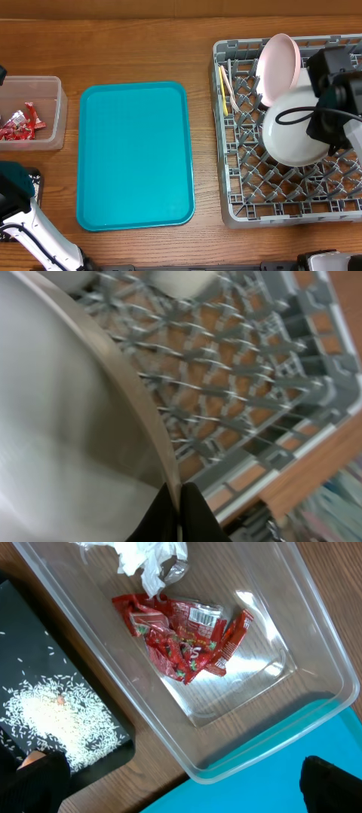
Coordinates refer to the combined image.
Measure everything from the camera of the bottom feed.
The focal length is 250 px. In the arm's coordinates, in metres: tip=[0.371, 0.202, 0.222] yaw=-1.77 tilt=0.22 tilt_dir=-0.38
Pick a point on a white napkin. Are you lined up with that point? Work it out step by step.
White napkin: pixel (147, 557)
Going straight down, the gripper lands at: (177, 666)
Gap right in the picture ≈ -0.030 m
Gap up in the picture ≈ 0.112 m
Picture right, in the arm's axes = (cos(yaw), sin(yaw)) = (cos(-1.77), sin(-1.77)) = (-0.198, -0.980)
Picture up, in the arm's axes = (-sin(yaw), cos(yaw)) = (0.980, -0.198)
Move = gap right × picture right + gap up × picture up = -0.030 × (-0.198, -0.980) + 0.112 × (0.980, -0.198) = (0.116, 0.007) m
Target = tip + move = (0.371, 0.202) + (0.116, 0.007) = (0.487, 0.209) m
Length of the move = √(0.116² + 0.007²) = 0.116 m
Lined up (within 0.02 m)? 0.116 ≥ 0.02, so no
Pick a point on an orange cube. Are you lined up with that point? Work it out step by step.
Orange cube: pixel (60, 699)
Going straight down, the gripper lands at: (177, 666)
Gap right in the picture ≈ -0.153 m
Gap up in the picture ≈ -0.050 m
Picture right, in the arm's axes = (cos(yaw), sin(yaw)) = (cos(-1.77), sin(-1.77)) = (-0.198, -0.980)
Picture up, in the arm's axes = (-sin(yaw), cos(yaw)) = (0.980, -0.198)
Move = gap right × picture right + gap up × picture up = -0.153 × (-0.198, -0.980) + (-0.050) × (0.980, -0.198) = (-0.019, 0.160) m
Target = tip + move = (0.371, 0.202) + (-0.019, 0.160) = (0.352, 0.362) m
Length of the move = √((-0.019)² + 0.160²) = 0.161 m
Lined up (within 0.02 m)? 0.161 ≥ 0.02, so no
